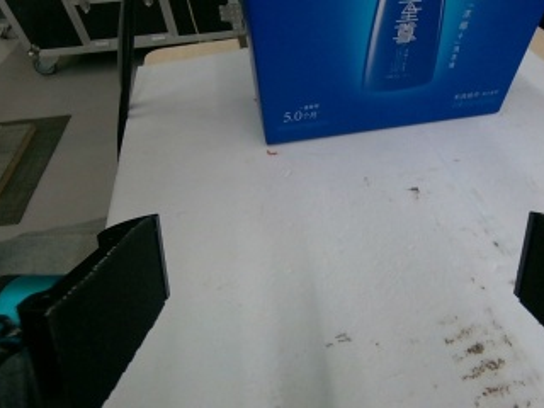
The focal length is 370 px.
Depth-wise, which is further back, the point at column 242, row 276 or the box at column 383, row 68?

The box at column 383, row 68

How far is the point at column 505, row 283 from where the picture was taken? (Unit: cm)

24.1 centimeters

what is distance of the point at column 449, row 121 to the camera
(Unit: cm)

36.5 centimeters

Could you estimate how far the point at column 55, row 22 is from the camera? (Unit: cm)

177.8 centimeters

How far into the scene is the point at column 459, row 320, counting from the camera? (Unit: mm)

228 millimeters

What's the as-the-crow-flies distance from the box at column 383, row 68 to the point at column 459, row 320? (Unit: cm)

21.2 centimeters

